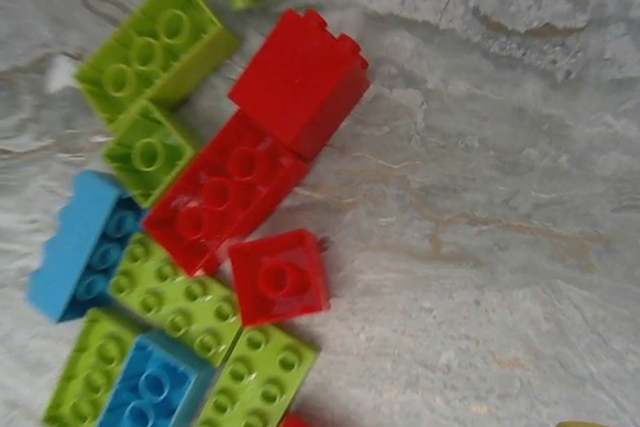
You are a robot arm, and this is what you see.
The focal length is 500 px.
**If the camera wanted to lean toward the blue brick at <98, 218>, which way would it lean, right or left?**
left

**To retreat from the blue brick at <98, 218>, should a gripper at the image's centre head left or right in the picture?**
right

